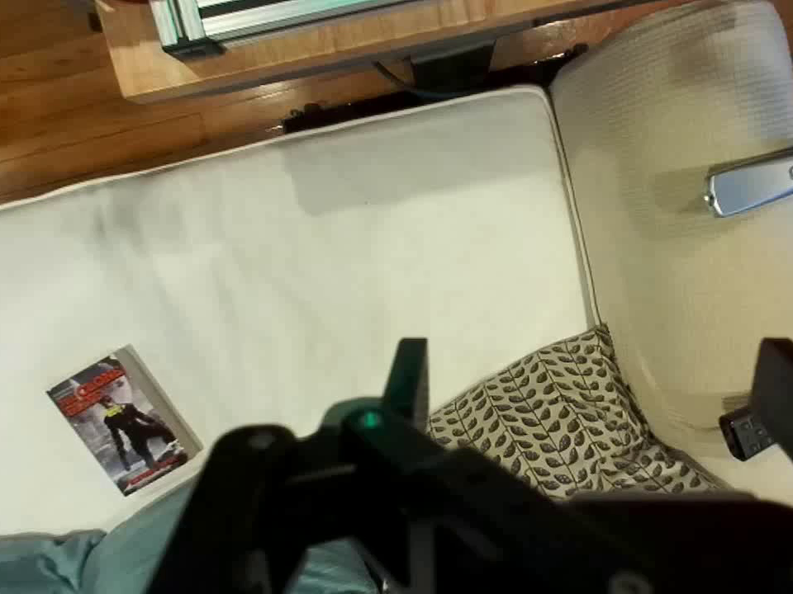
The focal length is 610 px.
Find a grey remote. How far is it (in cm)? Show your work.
Position in the image: (775, 181)
Endpoints: (767, 153), (781, 199)
Size in pixels = sqrt((781 - 767)^2 + (199 - 153)^2) = 48 px
Real size ≈ 4.9 cm
Depth = focal length * real size / size in pixels = 610 * 4.9 / 48 = 62.3 cm
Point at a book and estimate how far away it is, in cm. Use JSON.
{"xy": [125, 421], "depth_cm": 80.0}
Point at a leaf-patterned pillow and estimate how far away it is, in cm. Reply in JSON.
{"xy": [552, 412], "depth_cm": 76.0}
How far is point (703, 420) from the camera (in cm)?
70.7
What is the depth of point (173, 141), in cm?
121.6
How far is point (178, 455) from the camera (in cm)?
81.2
